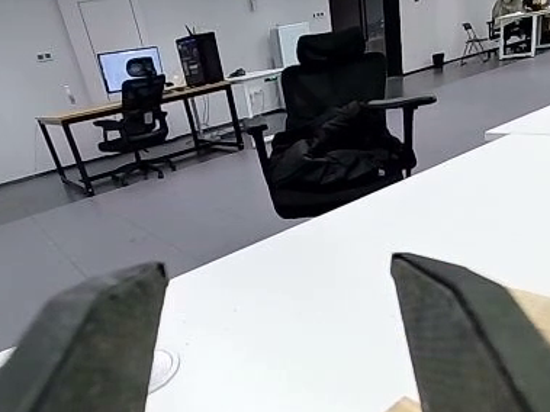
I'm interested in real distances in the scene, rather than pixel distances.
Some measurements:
Question: Report the point-to-point distance between the spot at (498, 237) and the spot at (510, 138).
Answer: 42.1 cm

Question: Need depth of the spot at (510, 138) from the camera.
Answer: 83.3 cm

Question: Distance of the spot at (333, 366) from the lens?
Answer: 33.3 cm

Question: Which is the closer of the two, the spot at (305, 367) or the spot at (118, 396)?
Answer: the spot at (118, 396)

